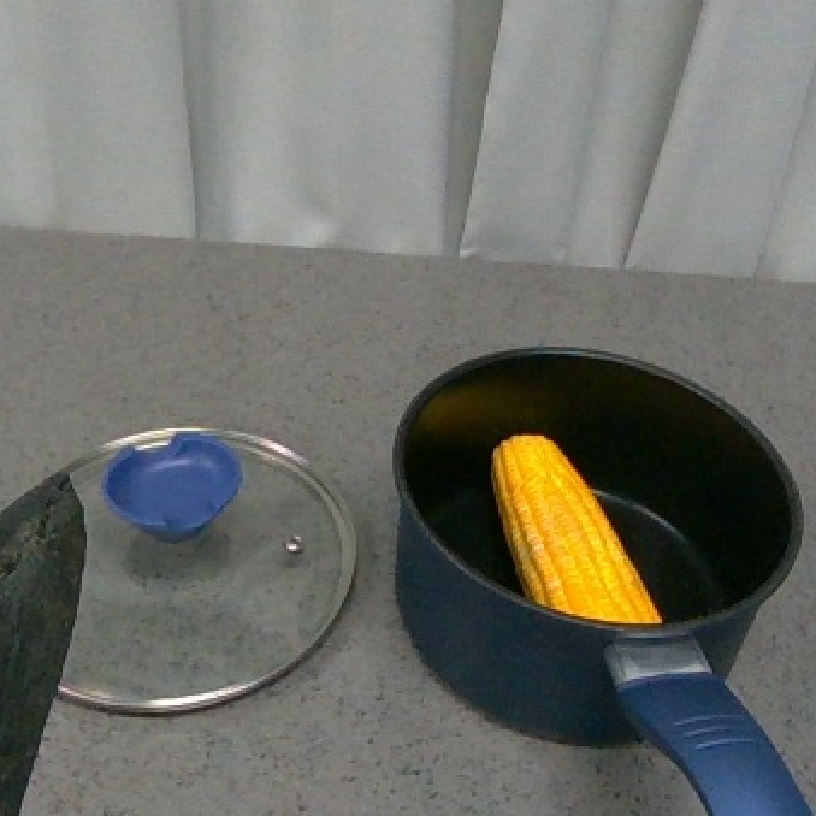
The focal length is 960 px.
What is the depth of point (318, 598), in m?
0.442
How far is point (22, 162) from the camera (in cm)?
69.3
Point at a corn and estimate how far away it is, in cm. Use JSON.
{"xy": [569, 554], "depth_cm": 39.6}
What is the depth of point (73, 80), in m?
0.653
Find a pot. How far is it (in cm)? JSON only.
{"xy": [696, 494], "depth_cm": 46.2}
